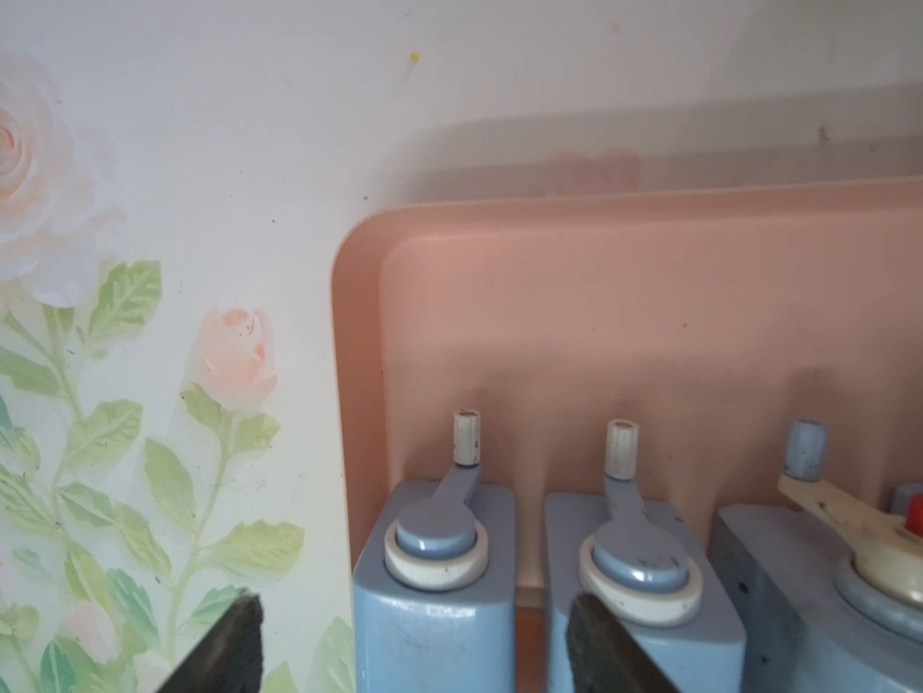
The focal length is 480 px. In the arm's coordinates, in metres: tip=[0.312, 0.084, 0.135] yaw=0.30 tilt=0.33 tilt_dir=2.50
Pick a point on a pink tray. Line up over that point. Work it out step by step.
Pink tray: pixel (890, 309)
Going straight down, the gripper lands at: (469, 420)
Error right in the picture ~ 0.151 m
Error up in the picture ~ 0.045 m
Picture right, in the arm's axes = (cos(yaw), sin(yaw)) = (cos(0.30), sin(0.30)) = (0.955, 0.296)
Picture up, in the arm's axes = (-sin(yaw), cos(yaw)) = (-0.296, 0.955)
Move = error right * picture right + error up * picture up = 0.151 * (0.955, 0.296) + 0.045 * (-0.296, 0.955) = (0.131, 0.088) m
Target = tip + move = (0.312, 0.084) + (0.131, 0.088) = (0.443, 0.172) m
Length of the move = sqrt(0.131**2 + 0.088**2) = 0.158 m
Lined up to begin with (within 0.02 m)? 0.158 >= 0.02, so no
